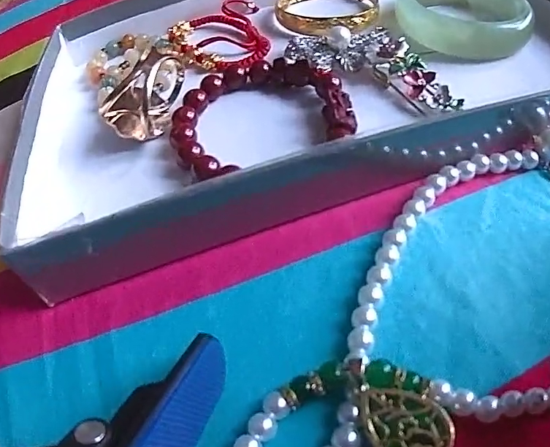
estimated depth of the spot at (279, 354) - 12.6 cm
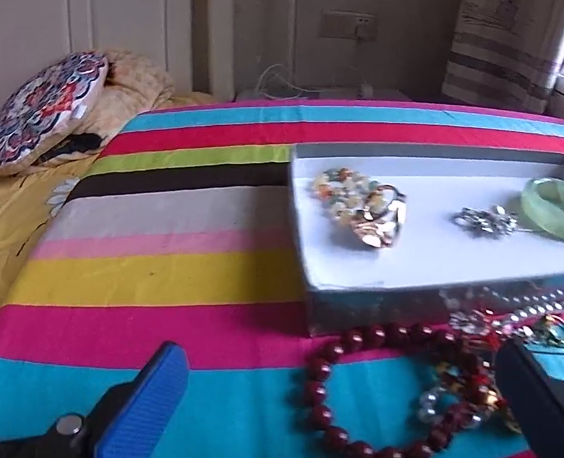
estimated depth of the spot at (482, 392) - 13.1 cm
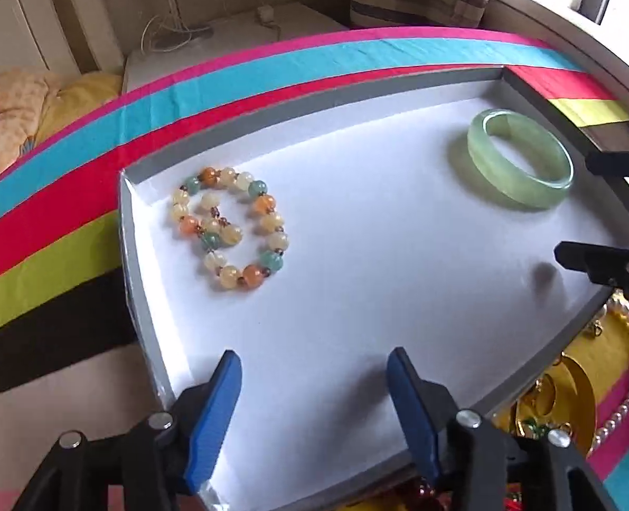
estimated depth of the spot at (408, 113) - 19.7 cm
